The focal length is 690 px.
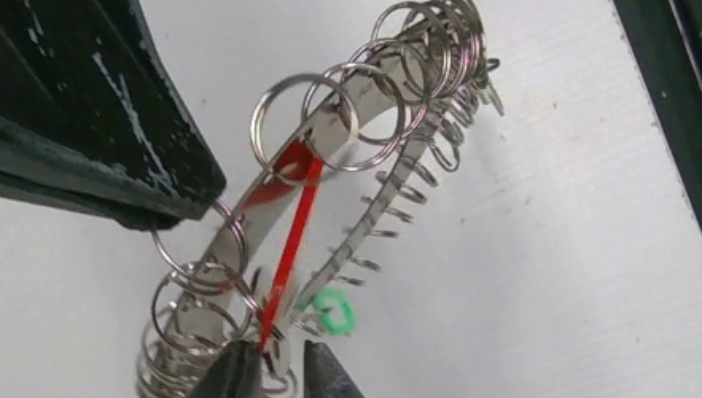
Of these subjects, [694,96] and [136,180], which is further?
[694,96]

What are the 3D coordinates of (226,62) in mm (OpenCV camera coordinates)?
(-72, -76, 397)

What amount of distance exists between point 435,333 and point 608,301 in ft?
0.289

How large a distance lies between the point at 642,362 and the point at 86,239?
320mm

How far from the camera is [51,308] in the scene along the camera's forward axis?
0.419 m

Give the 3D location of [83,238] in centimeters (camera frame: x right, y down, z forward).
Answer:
(-16.6, 2.4, 41.5)

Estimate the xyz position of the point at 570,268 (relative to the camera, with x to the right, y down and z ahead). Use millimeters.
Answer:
(110, 36, 359)

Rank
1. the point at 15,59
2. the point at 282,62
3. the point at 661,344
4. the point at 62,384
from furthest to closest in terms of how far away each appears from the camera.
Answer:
the point at 62,384
the point at 282,62
the point at 661,344
the point at 15,59

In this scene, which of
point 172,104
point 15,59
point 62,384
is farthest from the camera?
point 62,384

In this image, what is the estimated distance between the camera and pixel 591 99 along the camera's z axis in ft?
1.177

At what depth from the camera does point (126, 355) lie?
407 mm

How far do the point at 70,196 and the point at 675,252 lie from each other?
1.015 ft

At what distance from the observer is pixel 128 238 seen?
0.409 meters

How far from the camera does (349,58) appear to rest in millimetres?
381

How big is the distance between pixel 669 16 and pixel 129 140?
0.310 metres

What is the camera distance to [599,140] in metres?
0.358

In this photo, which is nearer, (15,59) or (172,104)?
(15,59)

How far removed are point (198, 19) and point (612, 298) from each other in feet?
0.885

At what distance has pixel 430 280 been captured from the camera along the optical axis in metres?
0.373

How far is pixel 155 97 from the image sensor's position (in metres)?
0.135

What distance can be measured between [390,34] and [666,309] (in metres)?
0.197

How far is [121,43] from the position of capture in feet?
0.427
